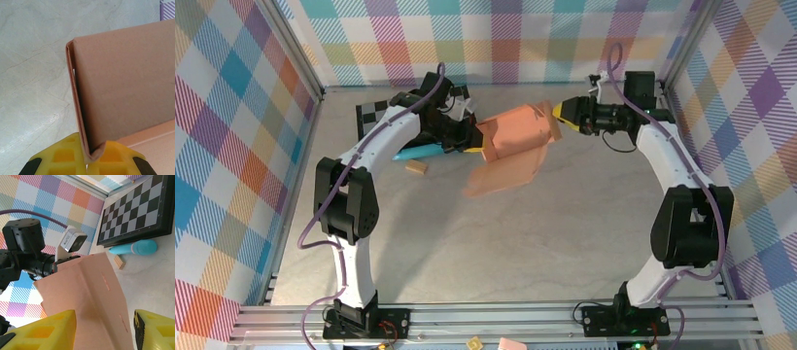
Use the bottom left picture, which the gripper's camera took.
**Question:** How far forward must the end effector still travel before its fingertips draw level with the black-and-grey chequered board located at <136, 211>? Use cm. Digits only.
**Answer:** 40.5

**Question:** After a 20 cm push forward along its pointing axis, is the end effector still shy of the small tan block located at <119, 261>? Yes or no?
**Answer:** yes

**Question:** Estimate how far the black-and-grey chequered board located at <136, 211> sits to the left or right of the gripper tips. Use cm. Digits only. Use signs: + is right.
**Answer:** 10.5

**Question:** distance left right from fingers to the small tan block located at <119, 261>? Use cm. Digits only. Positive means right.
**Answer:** 5.7

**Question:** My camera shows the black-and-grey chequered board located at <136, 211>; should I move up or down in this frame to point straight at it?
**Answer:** up

